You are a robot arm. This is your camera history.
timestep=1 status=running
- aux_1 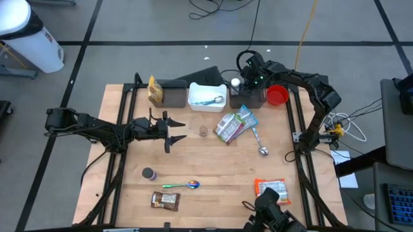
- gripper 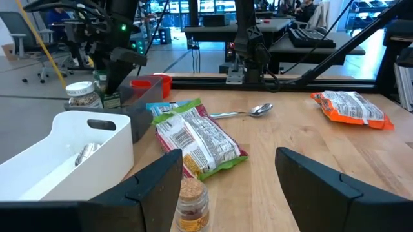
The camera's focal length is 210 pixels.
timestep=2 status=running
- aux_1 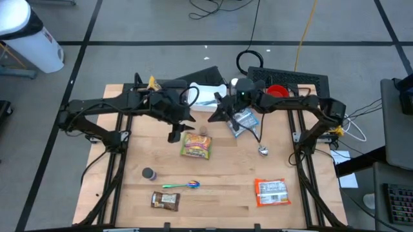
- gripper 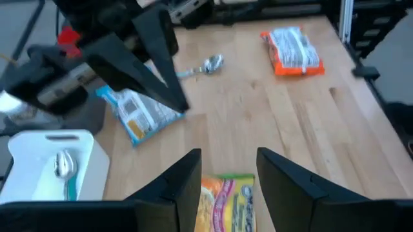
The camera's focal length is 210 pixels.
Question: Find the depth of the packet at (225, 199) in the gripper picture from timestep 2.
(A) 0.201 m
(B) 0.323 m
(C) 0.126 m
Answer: (B)

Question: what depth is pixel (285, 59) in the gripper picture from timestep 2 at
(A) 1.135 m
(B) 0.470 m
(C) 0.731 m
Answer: (B)

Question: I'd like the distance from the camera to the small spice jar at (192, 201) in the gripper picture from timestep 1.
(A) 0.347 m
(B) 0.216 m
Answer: (B)

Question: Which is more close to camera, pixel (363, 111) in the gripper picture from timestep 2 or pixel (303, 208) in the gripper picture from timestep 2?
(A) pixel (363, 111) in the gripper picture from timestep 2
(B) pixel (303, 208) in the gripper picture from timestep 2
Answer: (B)

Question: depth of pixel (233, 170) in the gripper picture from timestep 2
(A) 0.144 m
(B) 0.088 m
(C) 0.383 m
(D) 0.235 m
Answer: (C)

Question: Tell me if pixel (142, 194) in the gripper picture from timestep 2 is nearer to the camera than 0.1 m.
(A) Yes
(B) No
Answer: (A)

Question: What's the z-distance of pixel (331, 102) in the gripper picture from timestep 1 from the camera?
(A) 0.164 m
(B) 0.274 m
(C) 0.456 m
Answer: (C)

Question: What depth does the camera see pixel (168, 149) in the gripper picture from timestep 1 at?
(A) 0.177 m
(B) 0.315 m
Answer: (B)

